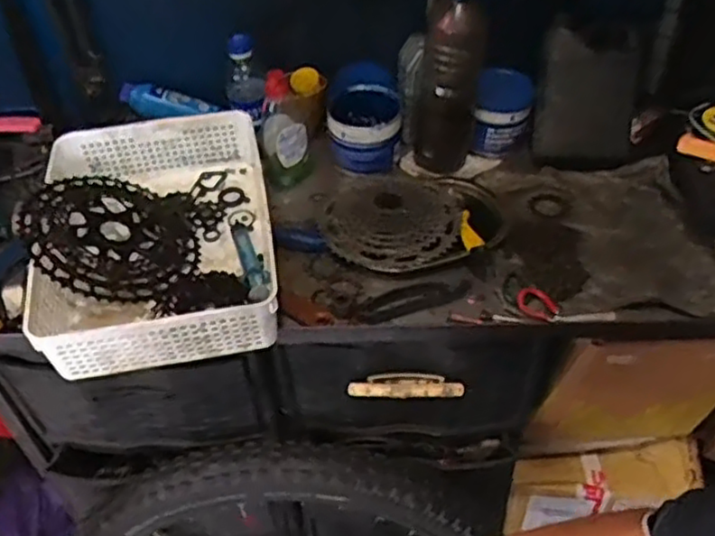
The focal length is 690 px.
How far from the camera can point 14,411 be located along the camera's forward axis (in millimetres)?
917

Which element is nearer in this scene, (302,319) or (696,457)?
(302,319)

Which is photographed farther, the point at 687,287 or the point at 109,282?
the point at 687,287

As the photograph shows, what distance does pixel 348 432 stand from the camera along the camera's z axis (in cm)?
94.1

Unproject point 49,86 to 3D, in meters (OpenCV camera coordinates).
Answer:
(-0.449, -0.265, 1.006)

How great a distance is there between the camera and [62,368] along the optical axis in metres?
0.70

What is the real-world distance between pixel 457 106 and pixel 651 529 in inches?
25.97

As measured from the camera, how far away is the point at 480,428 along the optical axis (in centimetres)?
95.7

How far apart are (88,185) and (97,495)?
444 millimetres

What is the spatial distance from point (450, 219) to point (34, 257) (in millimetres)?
476

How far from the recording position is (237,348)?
2.391 ft

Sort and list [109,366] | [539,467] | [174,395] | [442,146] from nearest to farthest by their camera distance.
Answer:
[109,366] → [174,395] → [442,146] → [539,467]

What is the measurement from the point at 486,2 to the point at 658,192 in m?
0.35

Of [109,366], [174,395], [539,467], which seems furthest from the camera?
[539,467]

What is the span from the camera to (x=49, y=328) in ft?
2.32

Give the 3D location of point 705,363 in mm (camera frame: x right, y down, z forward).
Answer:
(464, 127, 917)

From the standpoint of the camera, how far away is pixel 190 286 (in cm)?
77.4

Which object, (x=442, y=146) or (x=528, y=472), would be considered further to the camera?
(x=528, y=472)

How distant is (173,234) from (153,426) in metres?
0.27

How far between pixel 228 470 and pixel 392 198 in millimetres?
394

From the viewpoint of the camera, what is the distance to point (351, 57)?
993 millimetres

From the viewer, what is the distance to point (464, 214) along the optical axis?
2.871 feet

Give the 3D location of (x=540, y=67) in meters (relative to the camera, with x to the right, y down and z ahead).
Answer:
(0.258, -0.284, 0.968)
